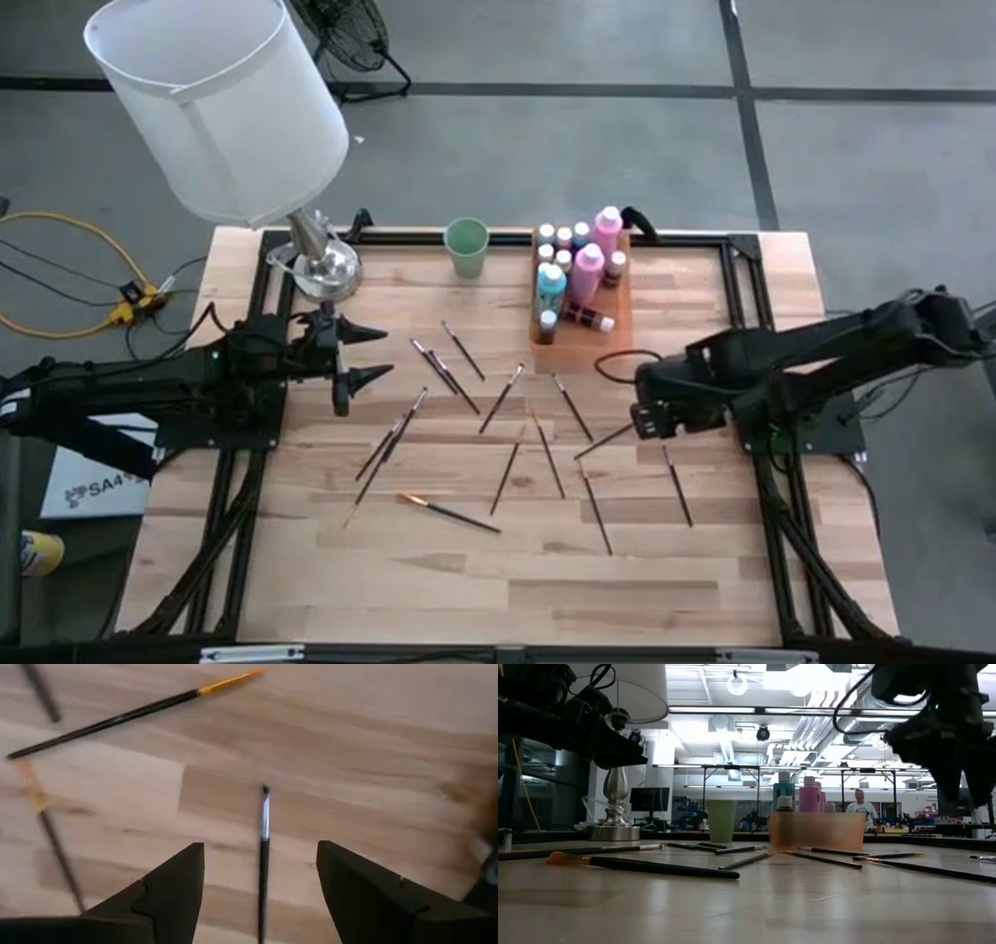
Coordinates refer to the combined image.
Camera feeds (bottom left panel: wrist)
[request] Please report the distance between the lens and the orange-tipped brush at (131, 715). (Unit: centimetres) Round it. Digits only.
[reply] 16
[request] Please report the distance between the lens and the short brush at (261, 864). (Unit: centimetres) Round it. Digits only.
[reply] 20
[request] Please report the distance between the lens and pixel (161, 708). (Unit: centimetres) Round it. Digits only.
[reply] 16
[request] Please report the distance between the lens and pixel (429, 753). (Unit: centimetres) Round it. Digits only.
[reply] 16
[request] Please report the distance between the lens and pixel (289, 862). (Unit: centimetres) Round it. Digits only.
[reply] 20
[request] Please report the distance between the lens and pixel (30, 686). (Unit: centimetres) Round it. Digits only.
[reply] 16
